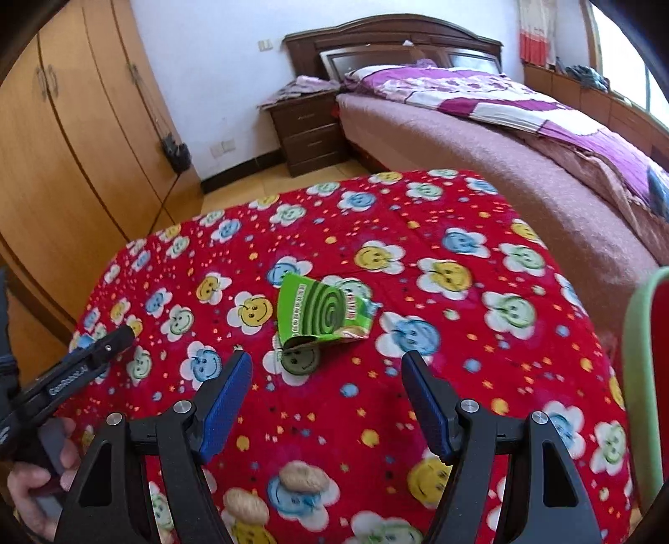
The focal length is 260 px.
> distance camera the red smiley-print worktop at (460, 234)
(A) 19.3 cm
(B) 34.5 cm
A
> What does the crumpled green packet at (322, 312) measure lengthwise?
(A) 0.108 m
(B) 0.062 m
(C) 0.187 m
B
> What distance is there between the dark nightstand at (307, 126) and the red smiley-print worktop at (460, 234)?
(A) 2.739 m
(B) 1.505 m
B
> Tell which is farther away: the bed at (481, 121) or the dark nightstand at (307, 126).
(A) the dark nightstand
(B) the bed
A
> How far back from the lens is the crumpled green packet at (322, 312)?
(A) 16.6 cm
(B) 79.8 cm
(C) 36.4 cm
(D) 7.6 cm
A
